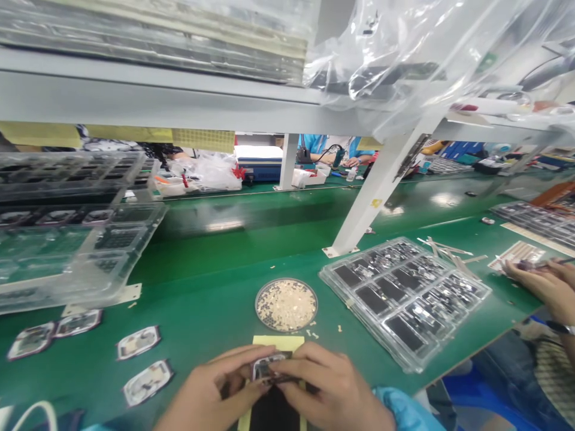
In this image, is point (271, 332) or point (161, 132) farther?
point (161, 132)

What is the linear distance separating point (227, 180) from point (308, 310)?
0.615m

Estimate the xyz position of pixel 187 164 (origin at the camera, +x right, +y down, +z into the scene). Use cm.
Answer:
(-38.6, -26.5, 74.1)

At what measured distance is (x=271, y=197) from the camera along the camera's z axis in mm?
831

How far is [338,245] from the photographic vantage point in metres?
0.471

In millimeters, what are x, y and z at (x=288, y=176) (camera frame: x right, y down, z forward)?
(4, -206, 731)

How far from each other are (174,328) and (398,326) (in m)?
0.377

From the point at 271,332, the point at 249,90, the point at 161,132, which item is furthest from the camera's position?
the point at 161,132

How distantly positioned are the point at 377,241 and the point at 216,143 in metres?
0.614

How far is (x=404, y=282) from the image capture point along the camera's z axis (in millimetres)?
401

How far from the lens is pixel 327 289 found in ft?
1.282

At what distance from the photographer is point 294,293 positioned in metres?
0.376

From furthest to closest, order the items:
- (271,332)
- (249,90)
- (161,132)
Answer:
1. (161,132)
2. (271,332)
3. (249,90)

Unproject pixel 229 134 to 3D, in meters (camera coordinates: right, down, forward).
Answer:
(-0.171, -0.317, 0.555)

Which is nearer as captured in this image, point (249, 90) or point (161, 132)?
point (249, 90)

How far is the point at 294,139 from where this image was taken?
2.042ft

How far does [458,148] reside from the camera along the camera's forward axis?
4.476 m

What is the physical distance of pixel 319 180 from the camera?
858 mm

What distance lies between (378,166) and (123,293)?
54.5 centimetres

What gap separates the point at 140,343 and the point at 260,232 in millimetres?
395

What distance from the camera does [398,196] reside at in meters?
1.287

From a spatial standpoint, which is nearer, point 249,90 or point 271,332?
point 249,90

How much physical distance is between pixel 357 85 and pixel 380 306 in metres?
0.441
